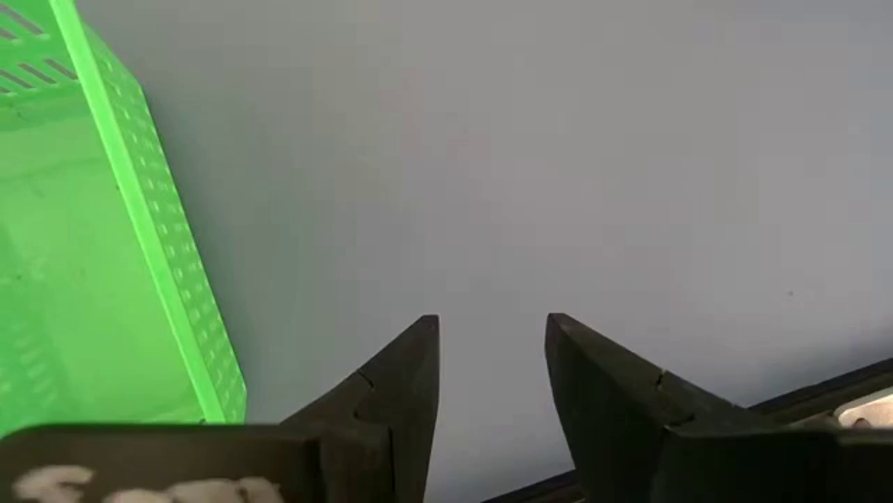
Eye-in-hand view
Query: Sideways adjustment for the green basket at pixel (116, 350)? Round it.
Result: Close to 5 in to the left.
Query: Check the wrist cam and decide if the hand goes up or down to aim at the green basket.
Result: Move down in the image.
